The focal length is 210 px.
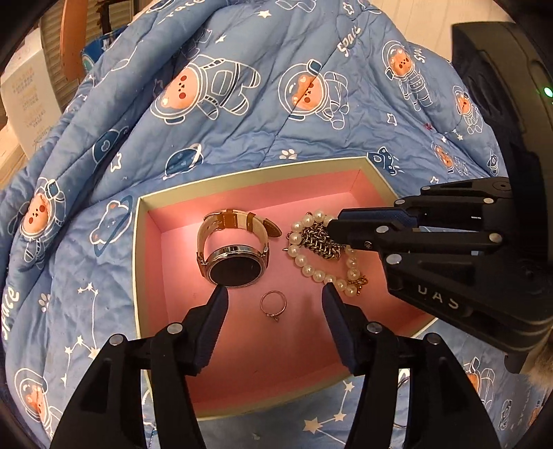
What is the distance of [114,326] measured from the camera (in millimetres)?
115

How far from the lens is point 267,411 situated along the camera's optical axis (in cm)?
10.4

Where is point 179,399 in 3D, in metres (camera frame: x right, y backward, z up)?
(-0.027, -0.041, -0.047)

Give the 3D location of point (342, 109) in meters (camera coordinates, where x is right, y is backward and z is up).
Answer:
(0.087, -0.236, 0.162)

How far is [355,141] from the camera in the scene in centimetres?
25.5

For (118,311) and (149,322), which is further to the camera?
(118,311)

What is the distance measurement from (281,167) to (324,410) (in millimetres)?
184

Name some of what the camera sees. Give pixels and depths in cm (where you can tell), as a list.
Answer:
- ring (272, 305)
- blue quilt (242, 138): 22.1 cm

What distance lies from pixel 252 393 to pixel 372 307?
112 millimetres

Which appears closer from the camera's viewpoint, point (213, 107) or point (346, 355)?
point (346, 355)

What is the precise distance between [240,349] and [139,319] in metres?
0.072

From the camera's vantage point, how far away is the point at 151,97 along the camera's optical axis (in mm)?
184

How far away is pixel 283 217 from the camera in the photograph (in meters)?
0.189

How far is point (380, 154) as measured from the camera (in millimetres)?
257

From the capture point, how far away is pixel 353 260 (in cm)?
17.1

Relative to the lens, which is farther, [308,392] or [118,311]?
[118,311]

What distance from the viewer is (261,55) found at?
162 millimetres

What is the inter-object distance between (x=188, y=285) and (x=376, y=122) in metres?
0.318
